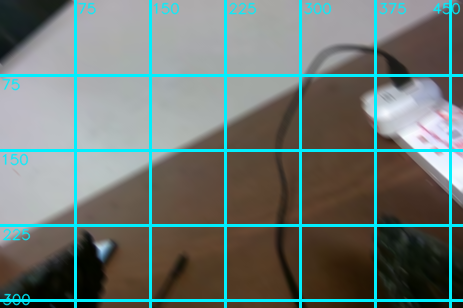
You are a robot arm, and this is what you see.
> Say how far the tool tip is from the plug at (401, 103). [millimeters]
268 millimeters
